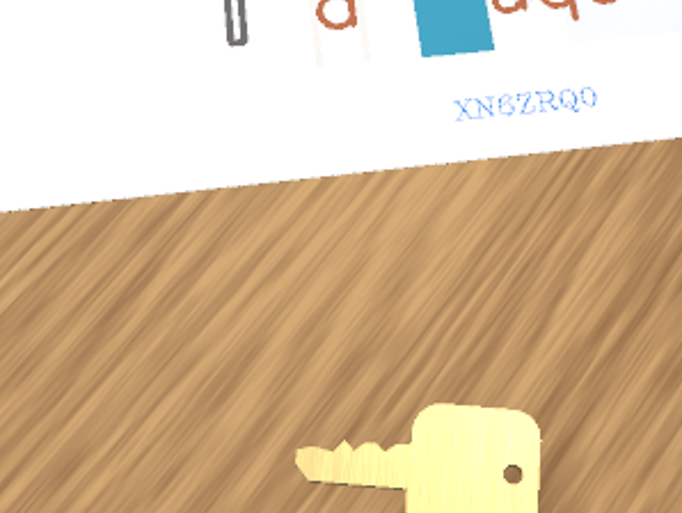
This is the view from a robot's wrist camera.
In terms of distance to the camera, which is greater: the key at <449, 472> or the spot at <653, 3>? The spot at <653, 3>
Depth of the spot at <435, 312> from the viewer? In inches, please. Approximately 9 inches
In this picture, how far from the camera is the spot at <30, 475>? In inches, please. Approximately 9 inches
